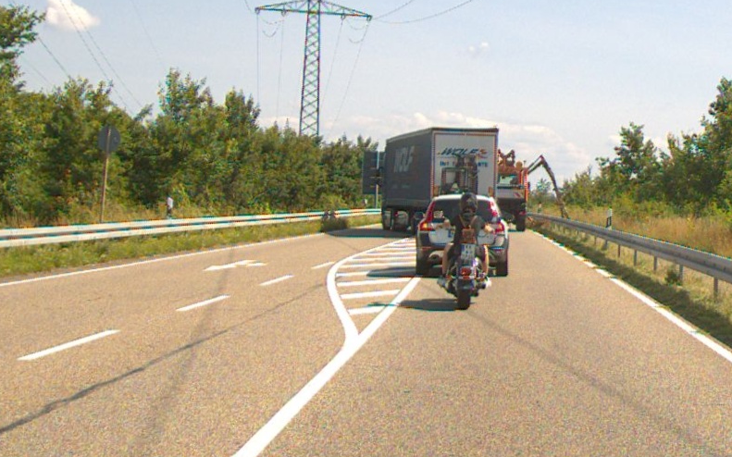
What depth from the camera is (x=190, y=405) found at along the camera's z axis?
1099 centimetres

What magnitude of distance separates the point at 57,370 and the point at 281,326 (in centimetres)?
478

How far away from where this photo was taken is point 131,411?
10756 mm

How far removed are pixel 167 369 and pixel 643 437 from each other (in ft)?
16.8

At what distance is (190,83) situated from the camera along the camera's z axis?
6293 centimetres

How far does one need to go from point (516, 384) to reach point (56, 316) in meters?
8.39

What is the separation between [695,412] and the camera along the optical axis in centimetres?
1057

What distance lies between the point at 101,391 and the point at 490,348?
473 cm

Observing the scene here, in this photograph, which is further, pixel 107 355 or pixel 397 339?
pixel 397 339

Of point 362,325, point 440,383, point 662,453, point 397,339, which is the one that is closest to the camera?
point 662,453

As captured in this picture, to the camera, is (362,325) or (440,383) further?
(362,325)

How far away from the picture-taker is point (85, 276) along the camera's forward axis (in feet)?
89.9

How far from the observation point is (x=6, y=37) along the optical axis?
1534 inches

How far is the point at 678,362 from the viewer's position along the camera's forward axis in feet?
45.5

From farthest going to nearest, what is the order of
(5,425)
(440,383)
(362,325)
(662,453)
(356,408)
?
(362,325), (440,383), (356,408), (5,425), (662,453)

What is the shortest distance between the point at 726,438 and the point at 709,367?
14.2ft

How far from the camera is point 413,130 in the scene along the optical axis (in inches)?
2421

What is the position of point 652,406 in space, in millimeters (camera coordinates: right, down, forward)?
(2088, 1248, 10788)

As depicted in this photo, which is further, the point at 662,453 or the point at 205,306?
the point at 205,306

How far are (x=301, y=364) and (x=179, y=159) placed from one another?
49.7m

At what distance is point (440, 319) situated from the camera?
18.8 meters

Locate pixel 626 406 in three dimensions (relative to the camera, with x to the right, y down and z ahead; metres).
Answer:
(1.90, 1.25, 10.86)

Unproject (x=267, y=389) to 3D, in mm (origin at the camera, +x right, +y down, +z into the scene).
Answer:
(-759, 1198, 11982)
